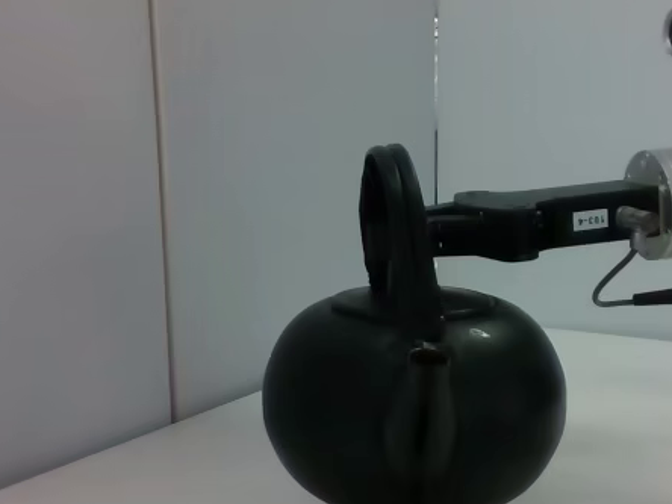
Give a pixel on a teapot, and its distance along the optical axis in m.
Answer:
(412,406), 0.321 m
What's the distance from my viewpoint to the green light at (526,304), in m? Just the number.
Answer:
Can't see any green light
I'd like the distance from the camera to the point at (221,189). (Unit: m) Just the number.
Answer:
0.690
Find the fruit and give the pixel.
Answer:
Not visible
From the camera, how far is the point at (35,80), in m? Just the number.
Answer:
0.553
